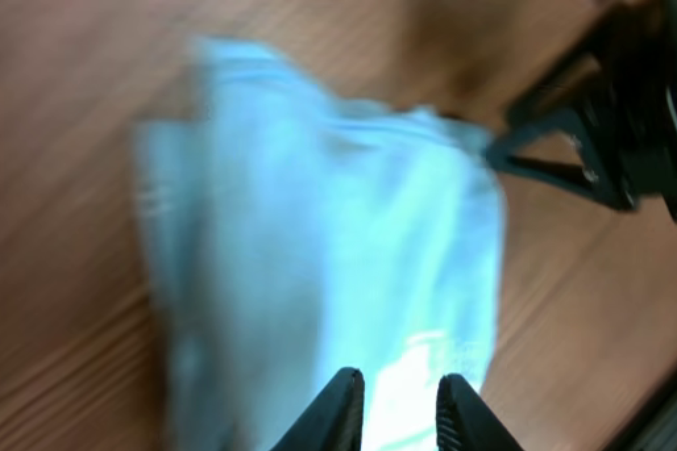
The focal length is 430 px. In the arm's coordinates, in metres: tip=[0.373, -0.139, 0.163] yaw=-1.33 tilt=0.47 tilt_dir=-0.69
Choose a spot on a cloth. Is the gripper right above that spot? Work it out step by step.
Cloth: pixel (320, 209)
Where the gripper would land: (295, 249)
Error right in the image ≈ 0.015 m
Error up in the image ≈ 0.022 m
Image right, in the arm's axes = (cos(yaw), sin(yaw)) = (cos(-1.33), sin(-1.33)) = (0.238, -0.971)
Image up, in the arm's axes = (-sin(yaw), cos(yaw)) = (0.971, 0.238)
Move = error right · image right + error up · image up = 0.015 · (0.238, -0.971) + 0.022 · (0.971, 0.238) = (0.025, -0.009) m
New position = tip + move = (0.373, -0.139) + (0.025, -0.009) = (0.398, -0.148) m
Length of the move = √(0.025² + (-0.009)²) = 0.027 m
Lined up (within 0.02 m)? 0.027 ≥ 0.02, so no
